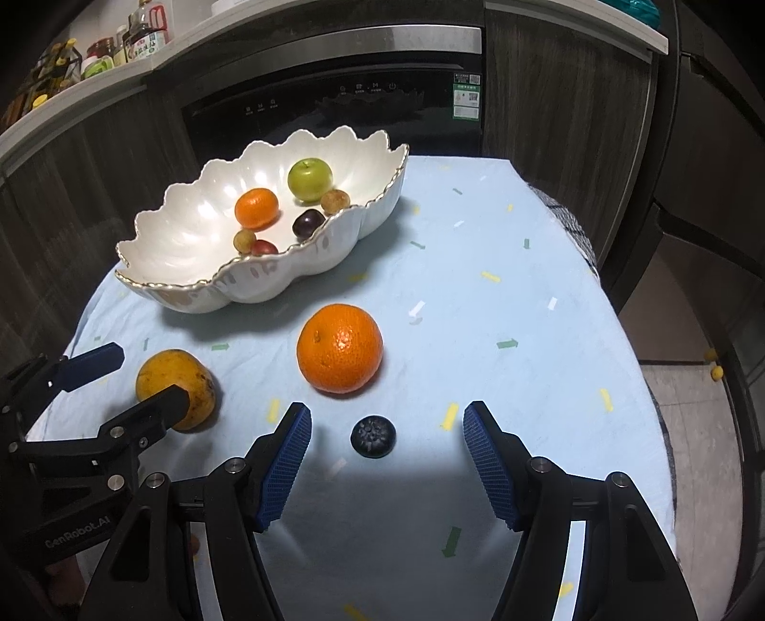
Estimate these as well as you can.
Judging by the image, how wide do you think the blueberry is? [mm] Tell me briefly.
About 22 mm across.

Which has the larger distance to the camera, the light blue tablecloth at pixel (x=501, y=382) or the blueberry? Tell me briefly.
Probably the light blue tablecloth.

